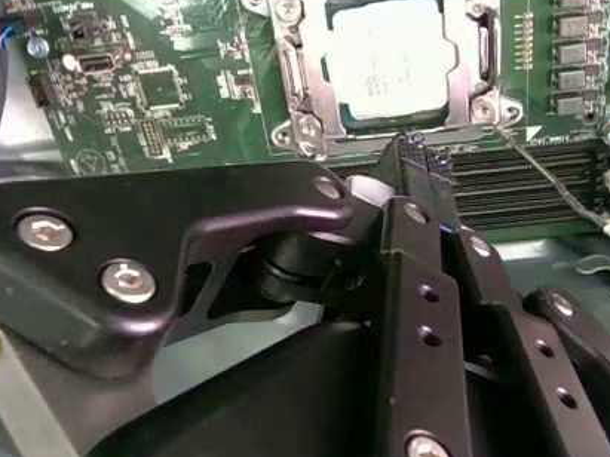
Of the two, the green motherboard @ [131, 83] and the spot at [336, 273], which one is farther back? the green motherboard @ [131, 83]
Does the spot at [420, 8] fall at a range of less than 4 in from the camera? no
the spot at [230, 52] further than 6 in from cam yes
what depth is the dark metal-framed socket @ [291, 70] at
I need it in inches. 8.8 in
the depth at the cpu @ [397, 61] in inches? 8.5 in
